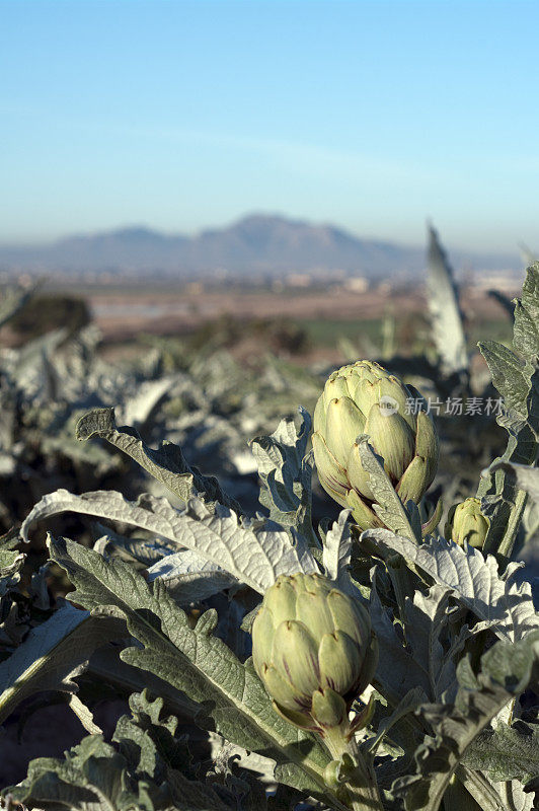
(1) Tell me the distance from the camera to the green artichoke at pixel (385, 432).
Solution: 76.0 cm
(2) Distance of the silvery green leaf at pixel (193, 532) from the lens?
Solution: 74.3 cm
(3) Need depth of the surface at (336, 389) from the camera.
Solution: 77.5 cm
